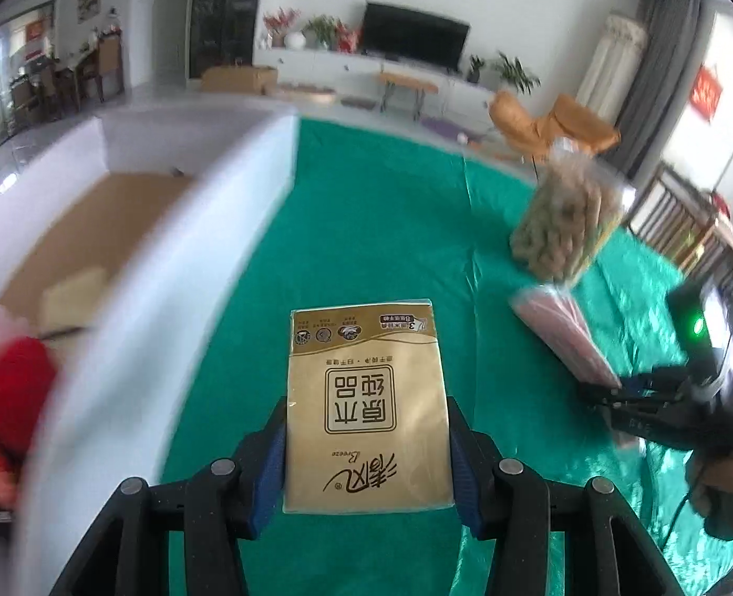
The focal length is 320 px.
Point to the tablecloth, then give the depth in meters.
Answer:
(375, 228), 0.346 meters

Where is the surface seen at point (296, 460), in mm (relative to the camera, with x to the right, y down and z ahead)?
(-22, 49, 88)

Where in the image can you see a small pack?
(71,299)

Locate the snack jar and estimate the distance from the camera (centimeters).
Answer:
[568,223], 29.2 centimeters

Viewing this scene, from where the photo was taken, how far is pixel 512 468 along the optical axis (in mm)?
69

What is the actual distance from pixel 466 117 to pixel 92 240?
2.762 m

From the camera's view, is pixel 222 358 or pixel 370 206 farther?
pixel 370 206

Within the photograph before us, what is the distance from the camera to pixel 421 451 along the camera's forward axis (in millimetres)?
90

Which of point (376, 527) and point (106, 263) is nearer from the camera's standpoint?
point (376, 527)

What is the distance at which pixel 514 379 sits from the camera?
0.251 metres

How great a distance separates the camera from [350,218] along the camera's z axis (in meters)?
0.350

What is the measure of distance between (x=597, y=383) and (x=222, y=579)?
0.308 meters

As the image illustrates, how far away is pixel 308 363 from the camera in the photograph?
10.8 cm

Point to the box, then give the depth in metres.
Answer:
[202,234], 0.184 metres

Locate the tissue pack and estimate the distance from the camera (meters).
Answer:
[364, 408], 0.098 meters

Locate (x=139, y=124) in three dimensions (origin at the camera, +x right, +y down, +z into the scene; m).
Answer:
(-0.287, -0.229, 0.295)

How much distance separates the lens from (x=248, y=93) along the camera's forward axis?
2.205 meters

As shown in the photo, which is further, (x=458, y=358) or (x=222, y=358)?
(x=458, y=358)

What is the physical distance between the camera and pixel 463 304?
29.7cm

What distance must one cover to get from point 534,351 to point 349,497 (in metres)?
0.255

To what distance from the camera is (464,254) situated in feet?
1.139

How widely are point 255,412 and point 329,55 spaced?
290.1 centimetres
